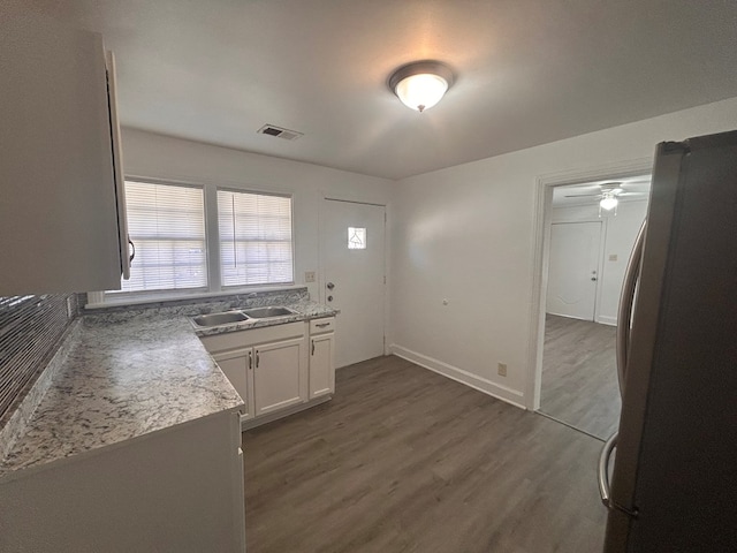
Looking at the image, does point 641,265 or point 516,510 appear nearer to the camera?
point 641,265

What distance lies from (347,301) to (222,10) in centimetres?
297

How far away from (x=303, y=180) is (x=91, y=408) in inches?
106

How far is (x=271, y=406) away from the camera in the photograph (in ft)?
8.32

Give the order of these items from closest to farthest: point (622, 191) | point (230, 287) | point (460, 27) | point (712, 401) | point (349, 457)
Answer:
point (712, 401), point (460, 27), point (349, 457), point (230, 287), point (622, 191)

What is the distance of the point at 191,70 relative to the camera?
5.01 feet

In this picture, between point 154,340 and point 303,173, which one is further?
point 303,173

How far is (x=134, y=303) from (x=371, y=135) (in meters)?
2.39

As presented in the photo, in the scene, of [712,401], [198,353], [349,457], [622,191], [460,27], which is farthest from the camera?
[622,191]

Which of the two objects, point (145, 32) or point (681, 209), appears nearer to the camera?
point (681, 209)

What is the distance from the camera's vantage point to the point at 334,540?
1.54 meters

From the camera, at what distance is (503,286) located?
2965 millimetres

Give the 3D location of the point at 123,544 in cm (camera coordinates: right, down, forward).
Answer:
(-84, 92, 101)

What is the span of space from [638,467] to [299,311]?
8.10 ft

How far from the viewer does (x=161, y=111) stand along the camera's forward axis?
79.0 inches

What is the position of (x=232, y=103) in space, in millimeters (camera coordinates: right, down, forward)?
(-870, -1105, 1877)

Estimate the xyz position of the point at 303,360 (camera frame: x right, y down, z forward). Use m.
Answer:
(-0.60, 0.77, 2.71)

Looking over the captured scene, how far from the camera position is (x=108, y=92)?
2.82 ft

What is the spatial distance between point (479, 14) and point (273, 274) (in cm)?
272

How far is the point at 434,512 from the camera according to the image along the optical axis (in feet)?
5.63

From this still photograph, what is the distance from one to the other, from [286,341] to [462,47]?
92.1 inches

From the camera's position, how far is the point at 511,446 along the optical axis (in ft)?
7.48

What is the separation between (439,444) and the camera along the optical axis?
7.54 ft
